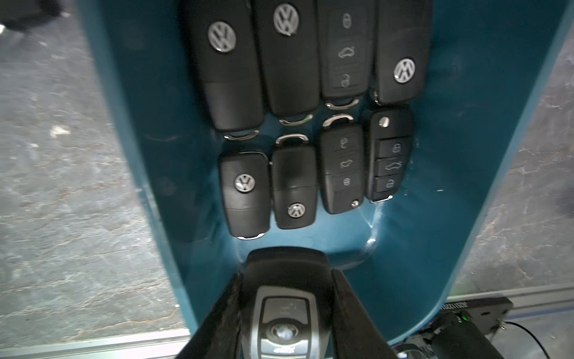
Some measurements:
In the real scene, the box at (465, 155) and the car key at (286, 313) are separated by 12.2 cm, point to point.
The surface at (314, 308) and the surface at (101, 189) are 15.4 cm apart.
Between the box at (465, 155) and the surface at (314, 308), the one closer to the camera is the surface at (314, 308).
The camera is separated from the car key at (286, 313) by 7.4 cm.
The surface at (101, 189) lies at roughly 13.7 cm from the camera.
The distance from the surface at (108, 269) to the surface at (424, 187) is 25.1 cm.
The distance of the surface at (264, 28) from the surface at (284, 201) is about 9.6 cm.
